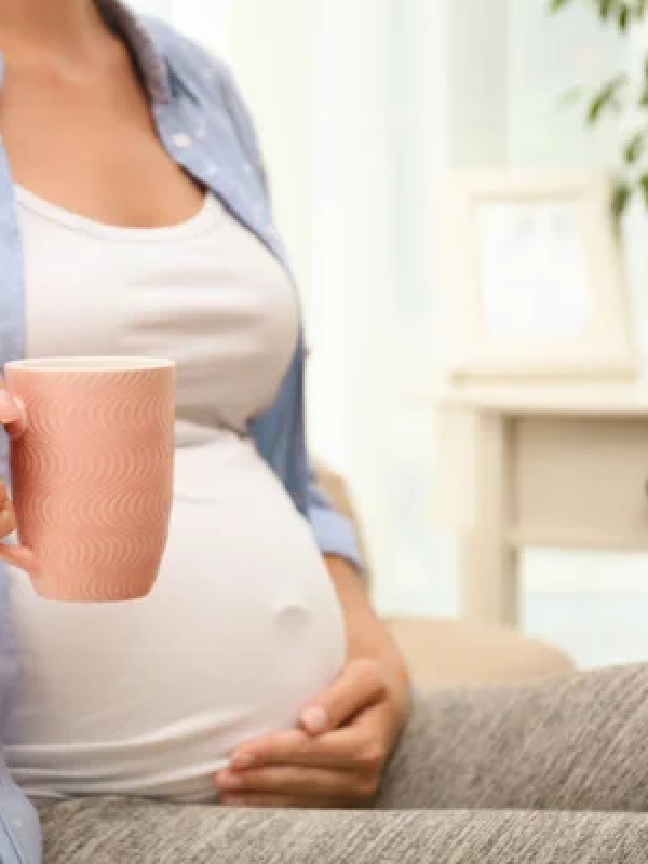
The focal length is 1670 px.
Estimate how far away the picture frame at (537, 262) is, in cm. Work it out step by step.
Edges: (537, 170), (537, 379)
Physical size ~ 26.1 cm
Size in pixels = 379 - 170 = 209 px
Depth = focal length * physical size / size in pixels = 1670 * 26.1 / 209 = 208.6 cm
